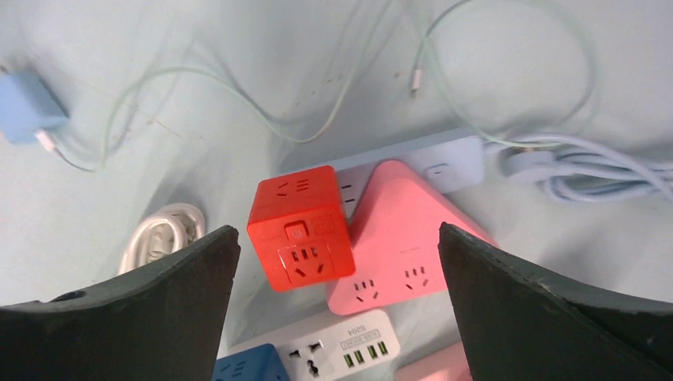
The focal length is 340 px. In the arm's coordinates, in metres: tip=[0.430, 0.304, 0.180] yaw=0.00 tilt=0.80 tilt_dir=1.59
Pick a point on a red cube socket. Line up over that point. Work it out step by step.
Red cube socket: pixel (298, 224)
Where the gripper would land: (340, 212)
Gap right in the picture: about -0.025 m
Gap up in the picture: about -0.007 m
Picture right, in the arm's axes = (cos(yaw), sin(yaw)) = (cos(0.00), sin(0.00)) = (1.000, 0.000)
Picture up, in the arm's axes = (-sin(yaw), cos(yaw)) = (0.000, 1.000)
Move = gap right * picture right + gap up * picture up = -0.025 * (1.000, 0.000) + (-0.007) * (0.000, 1.000) = (-0.025, -0.007) m
Goal = tip + move = (0.430, 0.304) + (-0.025, -0.007) = (0.405, 0.297) m
Length of the move = sqrt((-0.025)^2 + (-0.007)^2) = 0.026 m
Lined up before moving (within 0.02 m)? 0.026 >= 0.02, so no
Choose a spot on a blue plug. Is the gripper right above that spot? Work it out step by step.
Blue plug: pixel (253, 364)
Where the gripper would land: (340, 212)
Gap right in the picture: about -0.066 m
Gap up in the picture: about -0.125 m
Picture right, in the arm's axes = (cos(yaw), sin(yaw)) = (cos(0.00), sin(0.00)) = (1.000, 0.000)
Picture up, in the arm's axes = (-sin(yaw), cos(yaw)) = (0.000, 1.000)
Move = gap right * picture right + gap up * picture up = -0.066 * (1.000, 0.000) + (-0.125) * (0.000, 1.000) = (-0.066, -0.125) m
Goal = tip + move = (0.430, 0.304) + (-0.066, -0.125) = (0.364, 0.179) m
Length of the move = sqrt((-0.066)^2 + (-0.125)^2) = 0.141 m
Lined up (within 0.02 m)? 0.141 >= 0.02, so no
